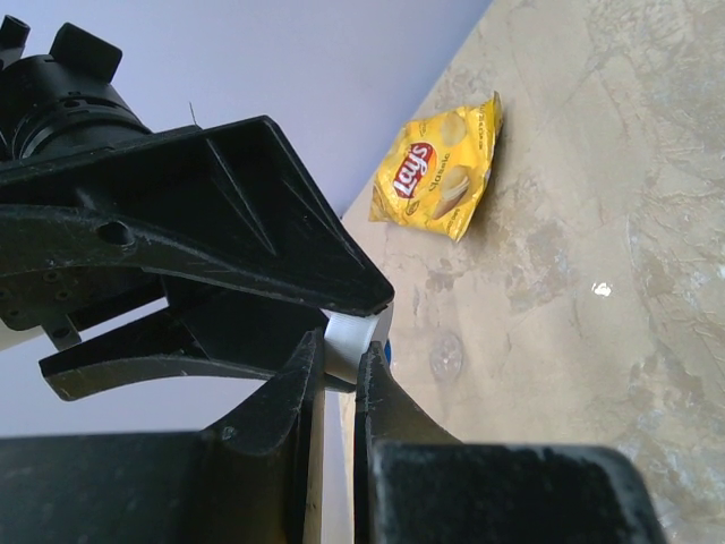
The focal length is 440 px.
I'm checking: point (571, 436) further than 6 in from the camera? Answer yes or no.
Yes.
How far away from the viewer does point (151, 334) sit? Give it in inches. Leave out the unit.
6.7
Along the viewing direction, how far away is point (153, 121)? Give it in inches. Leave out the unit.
27.7
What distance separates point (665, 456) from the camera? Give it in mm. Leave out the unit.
297
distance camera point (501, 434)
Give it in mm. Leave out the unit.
426
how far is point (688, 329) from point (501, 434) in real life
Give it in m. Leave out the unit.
0.196
